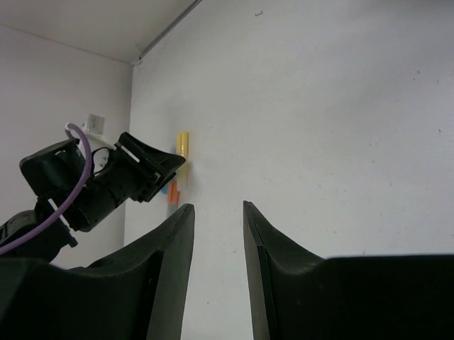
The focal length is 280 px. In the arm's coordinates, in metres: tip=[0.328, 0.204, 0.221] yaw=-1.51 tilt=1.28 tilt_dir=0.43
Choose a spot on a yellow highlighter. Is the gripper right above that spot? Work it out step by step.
Yellow highlighter: at (182, 145)
Spot straight below the gripper: (379, 220)
Gap right in the image ≈ -0.336 m
Gap up in the image ≈ 0.162 m
Image right, in the arm's axes = (cos(yaw), sin(yaw)) = (cos(-1.51), sin(-1.51)) = (0.061, -0.998)
Image up, in the arm's axes = (-sin(yaw), cos(yaw)) = (0.998, 0.061)
Move = gap right × image right + gap up × image up = -0.336 × (0.061, -0.998) + 0.162 × (0.998, 0.061) = (0.141, 0.345) m
Target = tip + move = (0.328, 0.204) + (0.141, 0.345) = (0.469, 0.549) m
Distance to move = √(0.141² + 0.345²) = 0.373 m
Lined up (within 0.02 m)? 0.373 ≥ 0.02, so no
